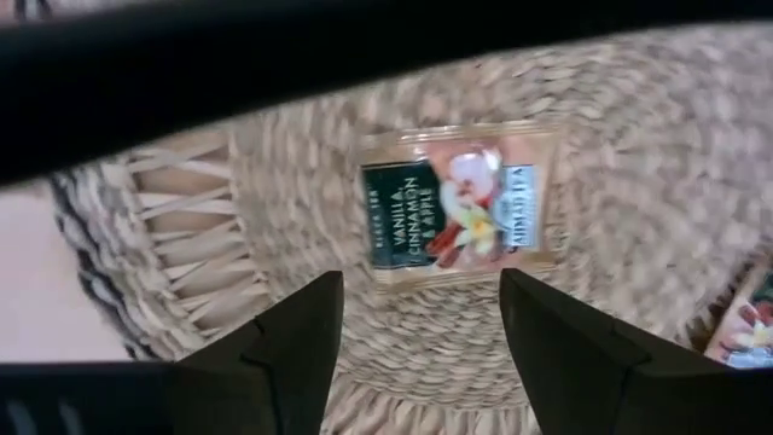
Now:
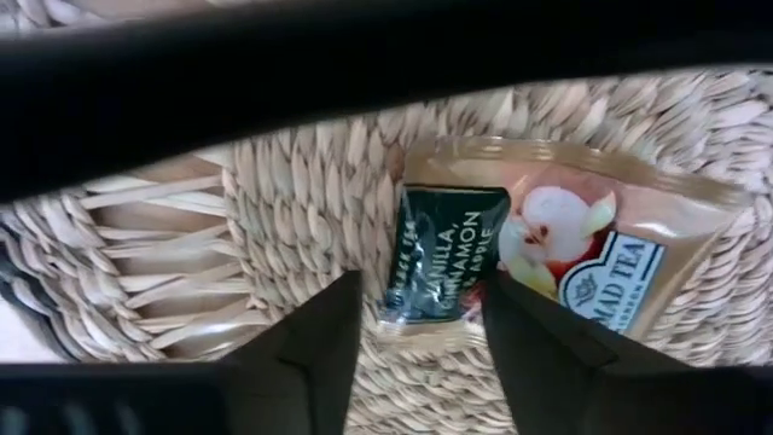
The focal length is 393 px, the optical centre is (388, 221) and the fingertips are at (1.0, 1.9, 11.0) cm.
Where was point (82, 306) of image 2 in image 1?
[140, 293]
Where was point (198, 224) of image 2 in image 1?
[216, 221]
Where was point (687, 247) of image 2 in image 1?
[545, 160]
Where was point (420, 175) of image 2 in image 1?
[369, 159]
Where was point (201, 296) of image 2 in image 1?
[220, 276]
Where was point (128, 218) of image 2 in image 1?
[169, 223]
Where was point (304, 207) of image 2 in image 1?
[285, 202]
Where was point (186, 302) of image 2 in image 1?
[210, 282]
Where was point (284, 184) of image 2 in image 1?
[270, 188]
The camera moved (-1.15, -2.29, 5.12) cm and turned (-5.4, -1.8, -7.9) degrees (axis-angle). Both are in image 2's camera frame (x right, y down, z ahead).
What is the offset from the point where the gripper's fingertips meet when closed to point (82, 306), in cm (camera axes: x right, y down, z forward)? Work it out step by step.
Same point in image 1: (140, 293)
Lens distortion: small
Without the rotation = (140, 293) rotated by (5.4, 1.8, 7.9) degrees = (154, 222)
Disparity in y = 222 - 306 = -84 px
Pixels from centre = 222 - 221 = 1 px
Depth = (focal length * move down - pixels from centre * move ahead) / disparity = (393 * (-2.29) - 1 * 5.12) / (-84) = (-899.97 - 5.12) / (-84) = -905.09 / (-84) = 10.8 cm
Right of the camera = (x - centre x) * depth / focal length = (82 - 388) * 10.8 / 393 = -8.4 cm
Down from the camera = (y - centre y) * depth / focal length = (306 - 221) * 10.8 / 393 = 2.3 cm
From the fingertips = (right, down, depth) - fingertips = (-8.4, 2.3, 10.8) - (1.0, 1.9, 11.0) = (-9.4, 0.4, -0.2) cm
Between the fingers? no
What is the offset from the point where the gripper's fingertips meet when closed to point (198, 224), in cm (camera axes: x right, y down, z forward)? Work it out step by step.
Same point in image 1: (216, 221)
Lens distortion: small
Without the rotation = (216, 221) rotated by (5.4, 1.8, 7.9) degrees = (233, 161)
Disparity in y = 161 - 224 = -63 px
Pixels from centre = 161 - 221 = -60 px
Depth = (focal length * move down - pixels from centre * move ahead) / disparity = (393 * (-2.29) - (-60) * 5.12) / (-63) = (-899.97 - (-307.2)) / (-63) = -592.77 / (-63) = 9.4 cm
Right of the camera = (x - centre x) * depth / focal length = (198 - 388) * 9.4 / 393 = -4.5 cm
Down from the camera = (y - centre y) * depth / focal length = (224 - 221) * 9.4 / 393 = 0.1 cm
From the fingertips = (right, down, depth) - fingertips = (-4.5, 0.1, 9.4) - (1.0, 1.9, 11.0) = (-5.5, -1.8, -1.6) cm
Between the fingers? no
